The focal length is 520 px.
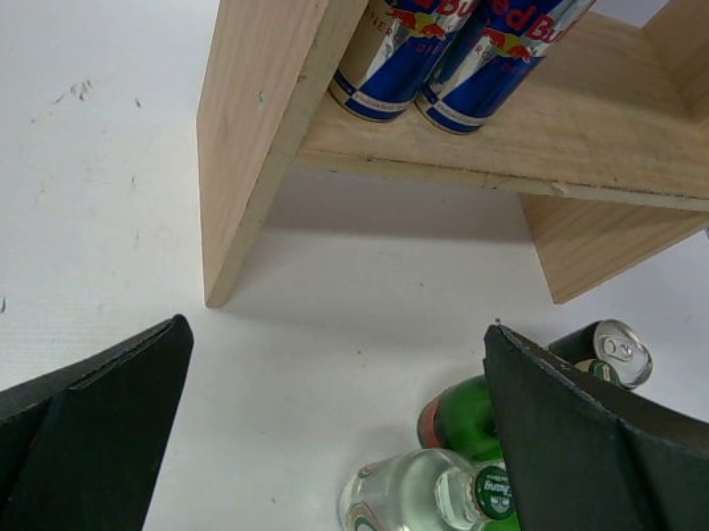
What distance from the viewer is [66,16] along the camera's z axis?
50.1 centimetres

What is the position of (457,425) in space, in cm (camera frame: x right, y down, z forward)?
(7.9, 12.2, 39.2)

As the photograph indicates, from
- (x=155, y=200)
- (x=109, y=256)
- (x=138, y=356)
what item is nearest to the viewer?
(x=138, y=356)

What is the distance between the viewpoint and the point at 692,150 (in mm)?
427

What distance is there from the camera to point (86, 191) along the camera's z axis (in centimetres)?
43.1

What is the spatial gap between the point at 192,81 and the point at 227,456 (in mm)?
364

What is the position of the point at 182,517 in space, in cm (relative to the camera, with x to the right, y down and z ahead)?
(-12.0, 17.5, 35.6)

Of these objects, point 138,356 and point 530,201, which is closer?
point 138,356

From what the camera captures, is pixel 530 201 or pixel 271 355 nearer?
pixel 271 355

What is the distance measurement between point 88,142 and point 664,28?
0.529 metres

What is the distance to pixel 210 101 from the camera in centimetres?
42.7

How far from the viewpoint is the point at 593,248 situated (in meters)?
0.547

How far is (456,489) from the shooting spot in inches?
11.25

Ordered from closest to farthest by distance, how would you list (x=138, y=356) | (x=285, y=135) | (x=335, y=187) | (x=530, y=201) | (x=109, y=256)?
1. (x=138, y=356)
2. (x=285, y=135)
3. (x=109, y=256)
4. (x=335, y=187)
5. (x=530, y=201)

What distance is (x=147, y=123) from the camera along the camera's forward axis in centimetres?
48.3

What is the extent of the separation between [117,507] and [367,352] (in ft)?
1.207

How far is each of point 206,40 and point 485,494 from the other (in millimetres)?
517

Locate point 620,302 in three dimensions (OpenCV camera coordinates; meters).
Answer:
(0.330, 0.046, 0.636)

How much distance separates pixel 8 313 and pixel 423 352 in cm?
34.1

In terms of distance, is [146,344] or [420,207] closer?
[146,344]

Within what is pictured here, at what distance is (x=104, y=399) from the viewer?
0.102 meters

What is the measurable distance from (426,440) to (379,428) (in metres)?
0.040

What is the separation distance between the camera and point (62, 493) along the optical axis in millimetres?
88
